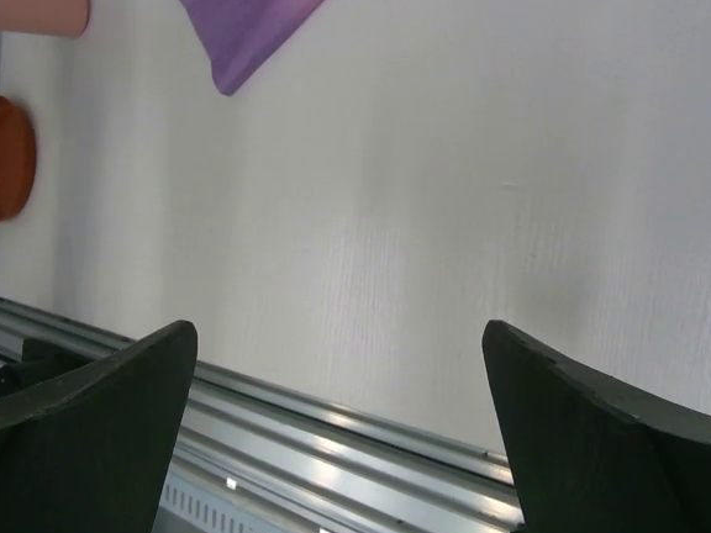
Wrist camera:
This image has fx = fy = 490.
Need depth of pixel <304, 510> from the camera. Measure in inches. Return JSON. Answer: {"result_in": 15.6}
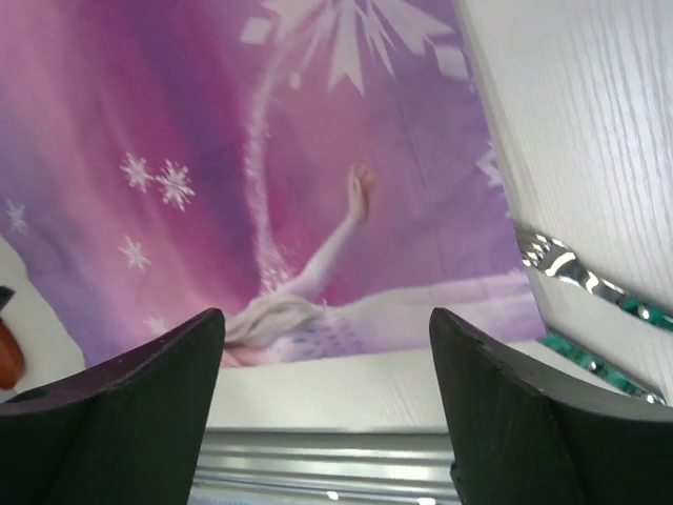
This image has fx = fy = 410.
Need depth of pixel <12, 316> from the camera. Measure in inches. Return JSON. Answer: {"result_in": 23.9}
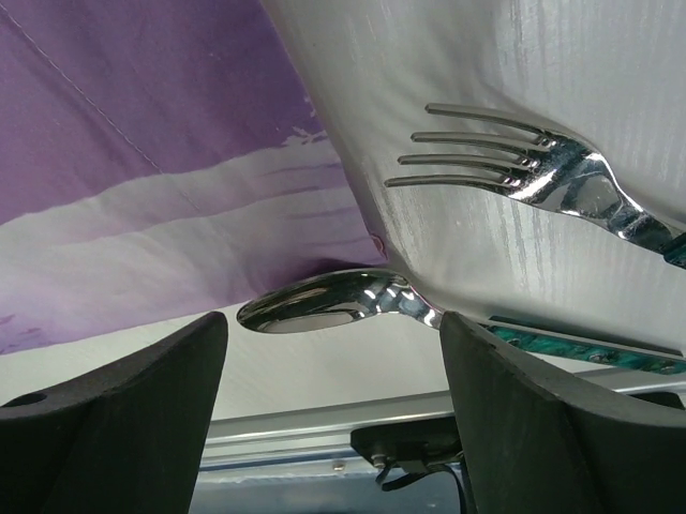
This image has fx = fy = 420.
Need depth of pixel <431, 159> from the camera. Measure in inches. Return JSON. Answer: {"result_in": 4.5}
